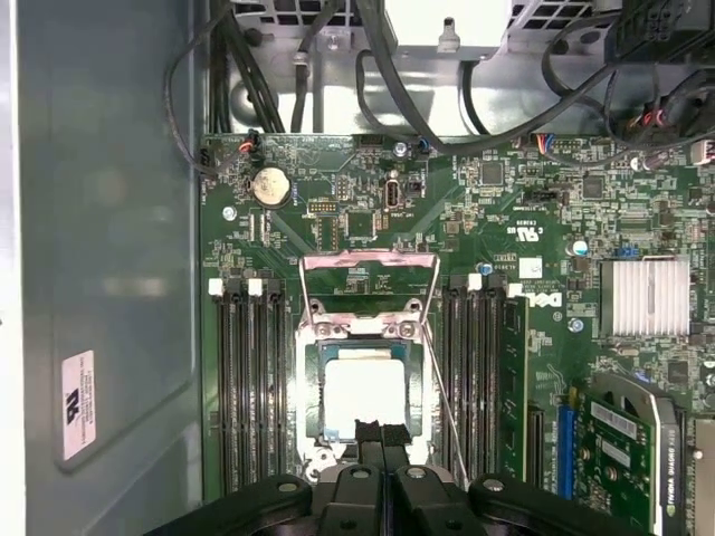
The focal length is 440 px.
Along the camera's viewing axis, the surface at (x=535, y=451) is 249 mm out.
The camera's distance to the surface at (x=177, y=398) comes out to 217 mm.
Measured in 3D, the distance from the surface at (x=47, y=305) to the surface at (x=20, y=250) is 23 mm.
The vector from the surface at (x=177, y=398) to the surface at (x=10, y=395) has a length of 125 mm.
